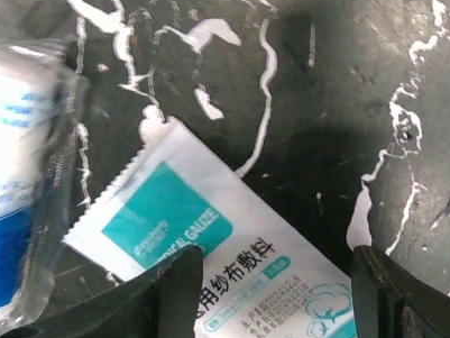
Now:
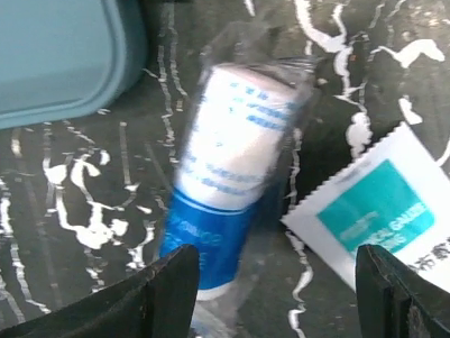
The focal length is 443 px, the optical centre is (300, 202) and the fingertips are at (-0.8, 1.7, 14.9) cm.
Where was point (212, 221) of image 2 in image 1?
out of view
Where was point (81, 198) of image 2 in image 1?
out of view
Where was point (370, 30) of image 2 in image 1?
[151, 7]
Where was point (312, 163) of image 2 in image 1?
[104, 164]
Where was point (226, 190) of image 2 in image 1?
out of view
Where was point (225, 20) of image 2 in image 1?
out of view
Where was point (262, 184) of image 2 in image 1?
[15, 192]
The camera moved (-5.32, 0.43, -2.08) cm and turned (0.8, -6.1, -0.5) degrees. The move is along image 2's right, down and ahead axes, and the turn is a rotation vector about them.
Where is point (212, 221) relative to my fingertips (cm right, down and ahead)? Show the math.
Match in image 1: out of view, so can't triangulate
Estimated depth ~ 15.0 cm
Right of the camera = (x - centre x) * depth / focal length = (212 - 300) * 15.0 / 443 = -3.0 cm
Down from the camera = (y - centre y) * depth / focal length = (221 - 202) * 15.0 / 443 = 0.6 cm
Offset = (right, down, depth) - fingertips = (-3.0, 0.6, 15.0) - (-0.8, 1.7, 14.9) = (-2.2, -1.1, 0.1) cm
Is that point where the fingertips would close? maybe
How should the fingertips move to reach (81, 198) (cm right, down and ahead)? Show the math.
Match in image 1: out of view, so can't triangulate
Estimated depth ~ 18.8 cm
Right of the camera = (x - centre x) * depth / focal length = (81 - 300) * 18.8 / 443 = -9.3 cm
Down from the camera = (y - centre y) * depth / focal length = (198 - 202) * 18.8 / 443 = -0.2 cm
Offset = (right, down, depth) - fingertips = (-9.3, -0.2, 18.8) - (-0.8, 1.7, 14.9) = (-8.5, -1.9, 3.9) cm
Is that point where the fingertips would close? no
